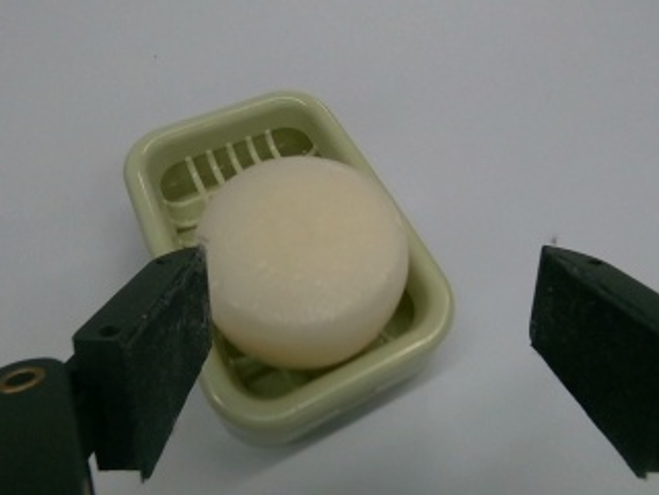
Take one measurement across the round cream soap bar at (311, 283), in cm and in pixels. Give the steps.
True span ~ 7.2 cm
Edges: (288, 157), (326, 366)
Span in pixels = sqrt((326 - 288)**2 + (366 - 157)**2) = 212 px
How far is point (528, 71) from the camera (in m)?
0.25
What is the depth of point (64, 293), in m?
0.17
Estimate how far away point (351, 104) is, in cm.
23.1
